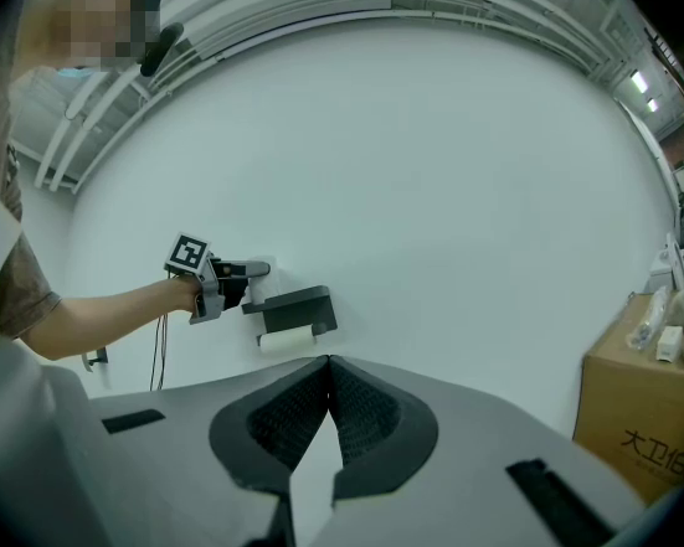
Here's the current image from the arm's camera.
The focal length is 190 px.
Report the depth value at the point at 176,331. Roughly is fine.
about 0.44 metres
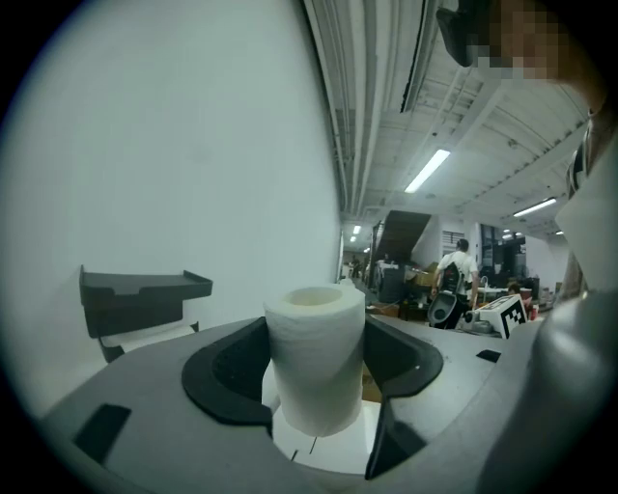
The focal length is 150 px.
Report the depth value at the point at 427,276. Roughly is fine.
about 2.96 metres
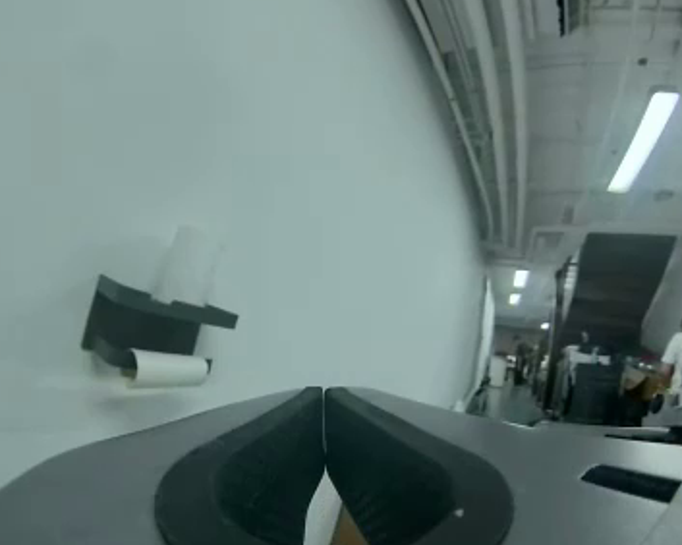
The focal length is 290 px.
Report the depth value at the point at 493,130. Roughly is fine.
about 1.71 metres
